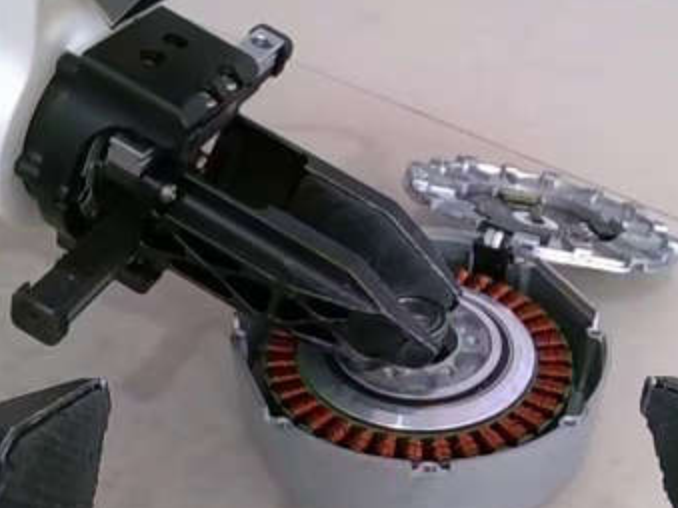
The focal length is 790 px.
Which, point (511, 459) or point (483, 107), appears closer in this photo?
point (511, 459)

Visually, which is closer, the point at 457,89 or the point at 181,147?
the point at 181,147

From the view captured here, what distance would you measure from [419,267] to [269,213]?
0.045 meters

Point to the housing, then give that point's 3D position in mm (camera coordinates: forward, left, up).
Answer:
[421, 389], at (183, -19, -32)

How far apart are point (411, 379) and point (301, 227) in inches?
1.73

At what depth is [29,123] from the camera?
171mm

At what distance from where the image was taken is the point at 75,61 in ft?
0.548

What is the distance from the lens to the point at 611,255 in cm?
24.5

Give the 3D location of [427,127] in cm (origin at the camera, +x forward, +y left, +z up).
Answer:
(35.4, -3.8, 5.4)

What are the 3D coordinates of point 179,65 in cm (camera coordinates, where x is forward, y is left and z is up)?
(17.6, 3.5, 4.1)

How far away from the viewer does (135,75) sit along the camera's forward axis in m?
0.168

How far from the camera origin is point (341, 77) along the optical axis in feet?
1.335

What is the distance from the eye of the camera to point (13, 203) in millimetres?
182

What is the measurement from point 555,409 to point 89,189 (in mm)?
115

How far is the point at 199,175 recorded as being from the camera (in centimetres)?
17.4

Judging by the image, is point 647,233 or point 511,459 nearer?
point 511,459

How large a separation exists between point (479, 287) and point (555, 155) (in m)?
0.133

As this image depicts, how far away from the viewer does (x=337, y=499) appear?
175mm
